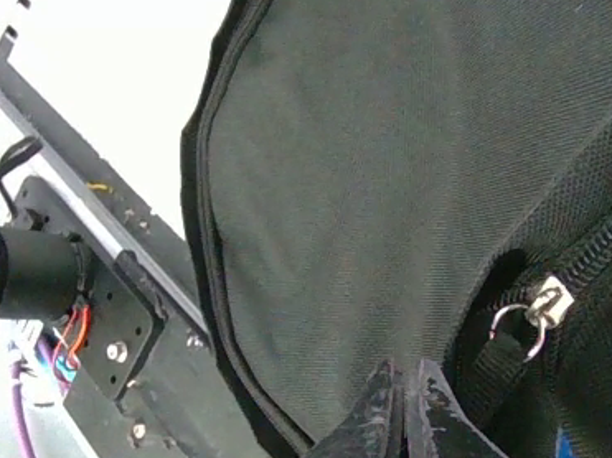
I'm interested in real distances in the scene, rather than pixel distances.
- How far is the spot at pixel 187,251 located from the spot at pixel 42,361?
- 16.9 centimeters
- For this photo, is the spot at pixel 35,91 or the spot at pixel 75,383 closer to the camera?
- the spot at pixel 75,383
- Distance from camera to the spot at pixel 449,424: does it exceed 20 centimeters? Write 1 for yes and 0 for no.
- 0
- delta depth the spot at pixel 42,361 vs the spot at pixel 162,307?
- 7.9 centimeters
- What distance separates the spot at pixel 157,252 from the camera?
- 49.9 centimeters
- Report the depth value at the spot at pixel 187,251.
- 47.7 centimeters
